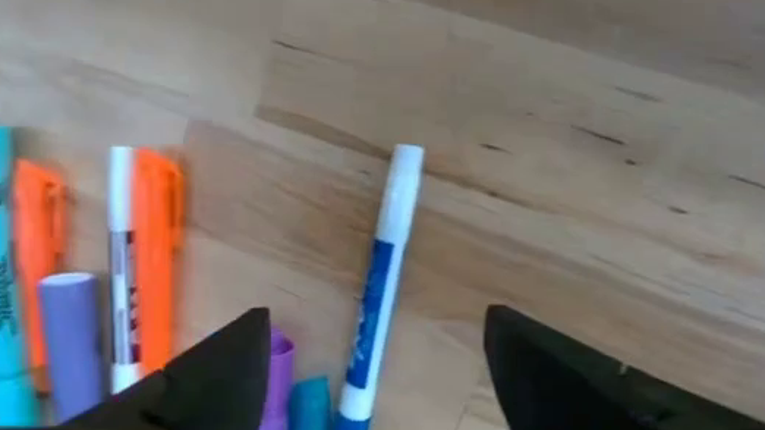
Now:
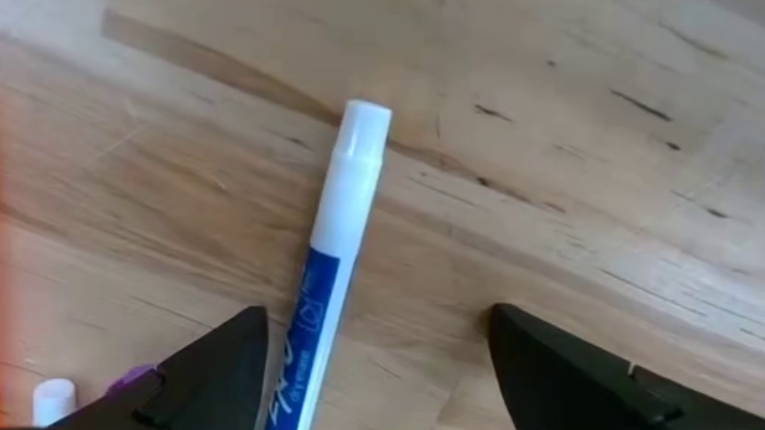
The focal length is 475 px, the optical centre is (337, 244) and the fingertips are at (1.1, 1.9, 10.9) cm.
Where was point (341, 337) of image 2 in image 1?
[398, 306]
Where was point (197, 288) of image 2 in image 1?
[300, 273]
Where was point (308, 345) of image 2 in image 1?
[374, 307]
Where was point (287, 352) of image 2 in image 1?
[360, 314]
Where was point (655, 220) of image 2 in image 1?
[629, 217]
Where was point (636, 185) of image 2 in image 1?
[609, 192]
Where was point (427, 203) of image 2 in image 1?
[454, 209]
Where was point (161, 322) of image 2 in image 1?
[276, 296]
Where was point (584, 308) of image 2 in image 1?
[580, 287]
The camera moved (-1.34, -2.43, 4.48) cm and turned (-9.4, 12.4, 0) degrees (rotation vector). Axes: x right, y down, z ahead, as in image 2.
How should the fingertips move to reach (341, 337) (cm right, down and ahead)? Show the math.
Same point in image 1: (398, 306)
Lens distortion: small
Corrected for the turn = (398, 306) rotated by (9.4, -12.4, 0) degrees = (294, 227)
Disparity in y = 227 - 337 = -110 px
Pixels from centre = 227 - 244 = -17 px
Depth = (focal length × move down - pixels from centre × move ahead) / disparity = (475 × (-2.43) - (-17) × 4.48) / (-110) = (-1154.25 - (-76.16)) / (-110) = -1078.09 / (-110) = 9.8 cm
Right of the camera = (x - centre x) × depth / focal length = (341 - 337) × 9.8 / 475 = 0.1 cm
Down from the camera = (y - centre y) × depth / focal length = (337 - 244) × 9.8 / 475 = 1.9 cm
Offset = (right, down, depth) - fingertips = (0.1, 1.9, 9.8) - (1.1, 1.9, 10.9) = (-1.0, 0.0, -1.1) cm
Is that point where the fingertips would close? yes
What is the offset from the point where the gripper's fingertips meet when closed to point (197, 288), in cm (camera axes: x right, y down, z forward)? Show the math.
Same point in image 1: (300, 273)
Lens distortion: small
Corrected for the turn = (300, 273) rotated by (9.4, -12.4, 0) degrees = (193, 194)
Disparity in y = 194 - 288 = -94 px
Pixels from centre = 194 - 244 = -50 px
Depth = (focal length × move down - pixels from centre × move ahead) / disparity = (475 × (-2.43) - (-50) × 4.48) / (-94) = (-1154.25 - (-224)) / (-94) = -930.25 / (-94) = 9.9 cm
Right of the camera = (x - centre x) × depth / focal length = (197 - 337) × 9.9 / 475 = -2.9 cm
Down from the camera = (y - centre y) × depth / focal length = (288 - 244) × 9.9 / 475 = 0.9 cm
Offset = (right, down, depth) - fingertips = (-2.9, 0.9, 9.9) - (1.1, 1.9, 10.9) = (-4.0, -1.0, -1.0) cm
Is that point where the fingertips would close? maybe
